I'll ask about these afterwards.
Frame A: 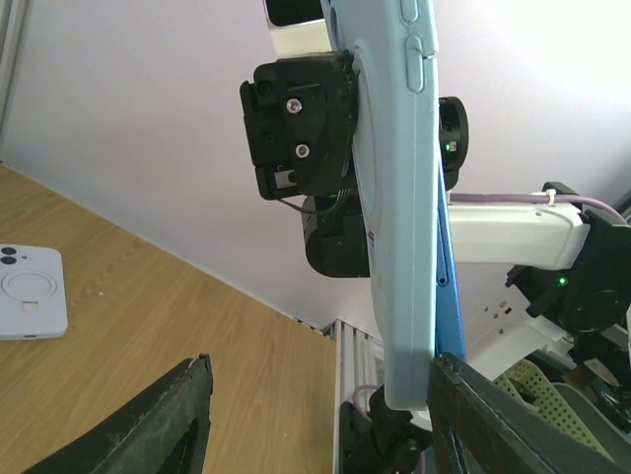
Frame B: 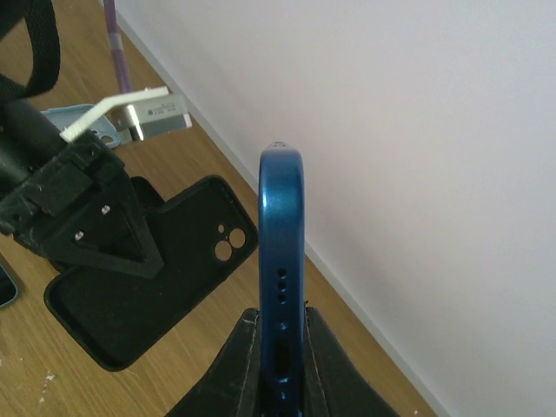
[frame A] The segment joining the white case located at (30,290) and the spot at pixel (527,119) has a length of 756mm.
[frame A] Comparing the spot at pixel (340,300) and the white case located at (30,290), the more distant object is the spot at pixel (340,300).
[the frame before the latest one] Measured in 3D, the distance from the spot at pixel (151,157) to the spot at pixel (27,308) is 327mm.
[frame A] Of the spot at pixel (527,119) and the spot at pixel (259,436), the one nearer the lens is the spot at pixel (259,436).
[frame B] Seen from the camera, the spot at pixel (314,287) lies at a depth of 535mm.
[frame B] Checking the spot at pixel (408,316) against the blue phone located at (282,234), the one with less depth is the blue phone located at (282,234).
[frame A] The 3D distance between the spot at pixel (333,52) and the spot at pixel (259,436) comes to 495mm.
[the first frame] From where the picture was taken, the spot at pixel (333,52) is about 135mm away.
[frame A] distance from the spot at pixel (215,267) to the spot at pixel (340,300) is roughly 264mm
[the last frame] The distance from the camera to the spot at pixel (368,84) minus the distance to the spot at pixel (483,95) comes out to 66mm.
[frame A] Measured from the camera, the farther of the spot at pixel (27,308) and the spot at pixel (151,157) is the spot at pixel (151,157).
